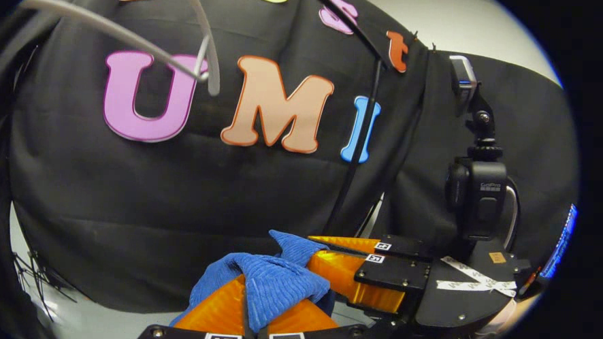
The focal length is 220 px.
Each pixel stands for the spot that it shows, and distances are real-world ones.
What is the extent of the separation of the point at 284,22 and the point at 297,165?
568mm

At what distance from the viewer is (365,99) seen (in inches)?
31.39

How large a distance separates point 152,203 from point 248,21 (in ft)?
2.34

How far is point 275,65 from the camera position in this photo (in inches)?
23.17

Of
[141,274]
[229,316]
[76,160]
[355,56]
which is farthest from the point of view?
[355,56]

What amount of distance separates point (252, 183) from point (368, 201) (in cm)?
46.0

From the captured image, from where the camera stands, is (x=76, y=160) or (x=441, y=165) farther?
(x=441, y=165)

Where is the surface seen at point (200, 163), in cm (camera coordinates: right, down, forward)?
(-28.7, -2.1, 57.3)

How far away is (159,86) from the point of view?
460 millimetres

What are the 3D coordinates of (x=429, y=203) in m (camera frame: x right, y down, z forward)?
(0.561, 0.153, 0.817)

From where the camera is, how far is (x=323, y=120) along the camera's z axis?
74.6 cm

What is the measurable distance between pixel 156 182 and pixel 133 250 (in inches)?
12.22

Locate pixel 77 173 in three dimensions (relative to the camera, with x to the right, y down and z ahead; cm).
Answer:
(-64.0, 0.5, 38.1)

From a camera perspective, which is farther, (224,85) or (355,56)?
(355,56)

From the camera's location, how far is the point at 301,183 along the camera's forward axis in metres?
0.77

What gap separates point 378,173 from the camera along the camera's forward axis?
0.81 m

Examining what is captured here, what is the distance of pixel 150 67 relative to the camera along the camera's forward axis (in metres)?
0.42

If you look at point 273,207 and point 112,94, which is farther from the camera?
point 273,207

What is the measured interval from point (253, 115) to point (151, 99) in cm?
30.1

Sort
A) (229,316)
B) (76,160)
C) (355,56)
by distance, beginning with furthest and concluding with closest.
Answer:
(355,56) > (76,160) > (229,316)

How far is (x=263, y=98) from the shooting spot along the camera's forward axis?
1.961ft

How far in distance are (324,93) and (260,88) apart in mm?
232

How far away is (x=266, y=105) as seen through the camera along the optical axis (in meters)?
0.61
